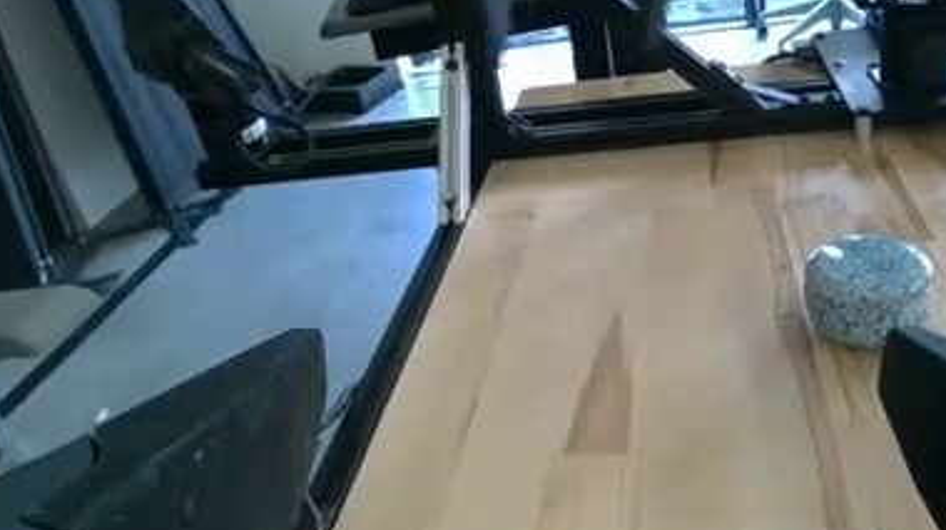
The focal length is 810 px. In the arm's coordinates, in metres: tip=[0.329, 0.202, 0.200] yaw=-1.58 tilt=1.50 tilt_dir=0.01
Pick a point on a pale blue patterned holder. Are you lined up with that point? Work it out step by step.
Pale blue patterned holder: at (867, 269)
Going straight down, the gripper lands: below the image
Gap right in the image ≈ 0.124 m
Gap up in the image ≈ 0.268 m
Image right, in the arm's axes = (cos(yaw), sin(yaw)) = (cos(-1.58), sin(-1.58)) = (-0.009, -1.000)
Image up, in the arm's axes = (-sin(yaw), cos(yaw)) = (1.000, -0.009)
Move = gap right × image right + gap up × image up = 0.124 × (-0.009, -1.000) + 0.268 × (1.000, -0.009) = (0.267, -0.126) m
Goal = tip + move = (0.329, 0.202) + (0.267, -0.126) = (0.596, 0.076) m
Length of the move = √(0.267² + (-0.126)²) = 0.295 m
Lined up (within 0.02 m)? 0.295 ≥ 0.02, so no
